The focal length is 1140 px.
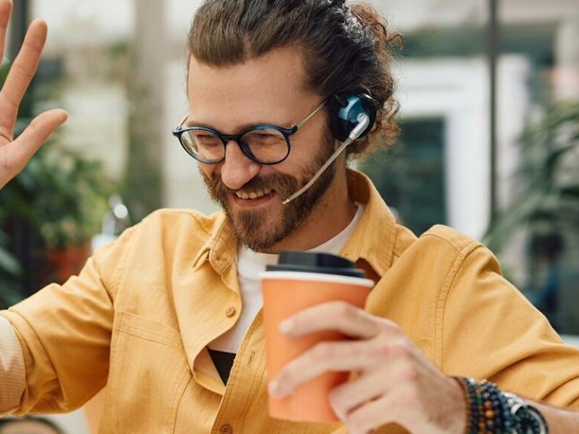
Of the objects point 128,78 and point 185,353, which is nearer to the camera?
point 185,353

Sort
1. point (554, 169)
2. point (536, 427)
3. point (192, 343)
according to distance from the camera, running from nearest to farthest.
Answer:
point (536, 427) → point (192, 343) → point (554, 169)

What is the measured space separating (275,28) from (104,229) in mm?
3233

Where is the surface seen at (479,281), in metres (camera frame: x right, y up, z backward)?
(0.24, -0.08, -1.51)

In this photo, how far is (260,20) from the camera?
1615mm

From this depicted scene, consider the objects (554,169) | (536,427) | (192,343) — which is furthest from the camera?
(554,169)

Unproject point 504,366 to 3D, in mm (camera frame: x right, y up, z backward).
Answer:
(255, -180, -1410)

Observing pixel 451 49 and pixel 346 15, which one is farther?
pixel 451 49

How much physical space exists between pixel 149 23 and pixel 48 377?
398 cm

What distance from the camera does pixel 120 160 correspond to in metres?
5.37

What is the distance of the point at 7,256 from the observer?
4786mm

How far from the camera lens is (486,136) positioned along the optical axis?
17.3ft

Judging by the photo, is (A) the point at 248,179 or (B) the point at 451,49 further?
(B) the point at 451,49

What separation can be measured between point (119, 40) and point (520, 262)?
2.10 meters

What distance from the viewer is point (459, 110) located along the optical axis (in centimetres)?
528

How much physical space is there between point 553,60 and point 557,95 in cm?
16

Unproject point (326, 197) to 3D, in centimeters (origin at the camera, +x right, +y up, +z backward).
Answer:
(5, 3, -164)

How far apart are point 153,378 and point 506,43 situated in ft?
13.4

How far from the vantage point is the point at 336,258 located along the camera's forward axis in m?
1.01

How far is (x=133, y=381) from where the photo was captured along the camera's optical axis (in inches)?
60.2

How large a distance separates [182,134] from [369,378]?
2.10 ft

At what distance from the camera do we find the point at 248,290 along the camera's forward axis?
62.8 inches

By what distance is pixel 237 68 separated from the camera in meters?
1.58
